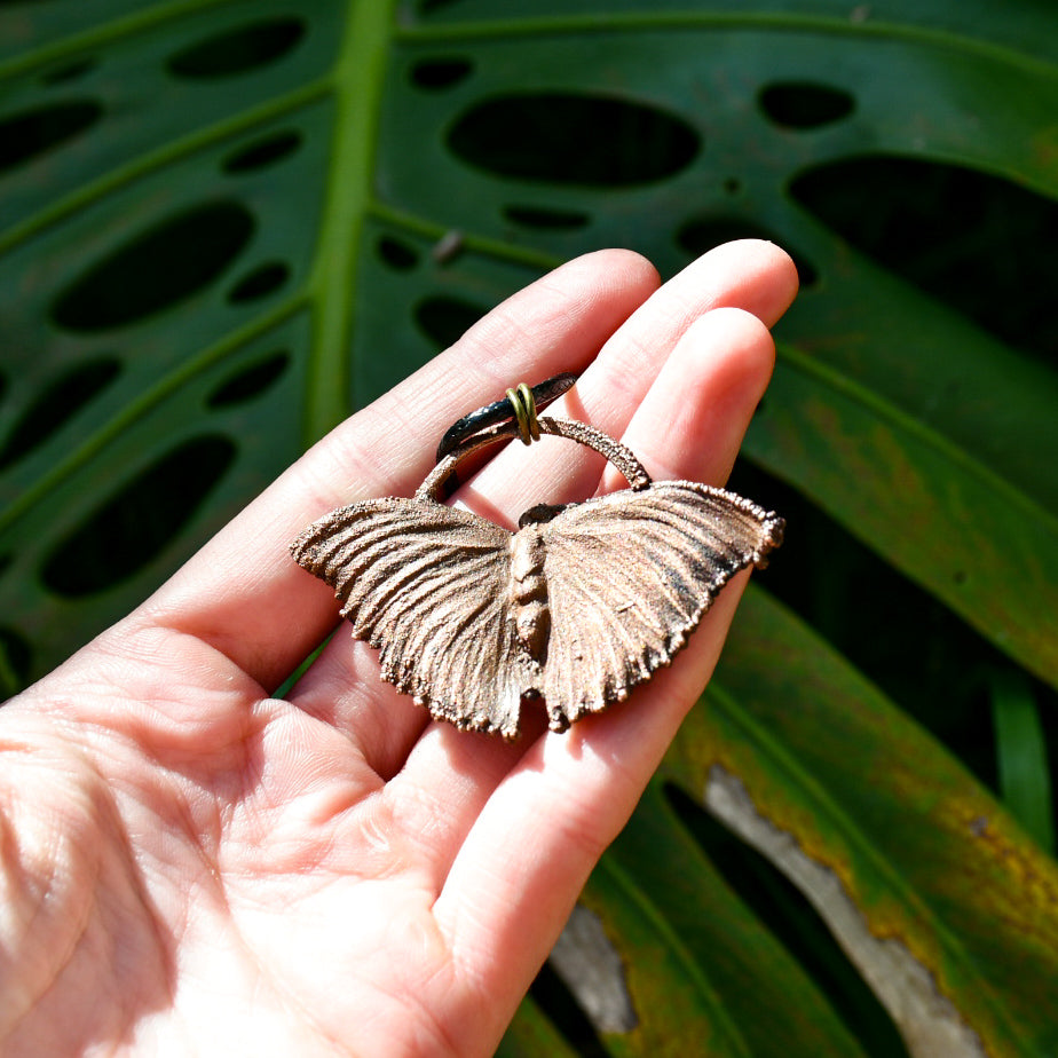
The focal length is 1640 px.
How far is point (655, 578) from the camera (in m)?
0.19
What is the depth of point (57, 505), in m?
0.23
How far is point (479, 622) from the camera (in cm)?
19.5
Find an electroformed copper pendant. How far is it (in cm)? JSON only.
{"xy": [531, 578], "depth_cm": 19.5}
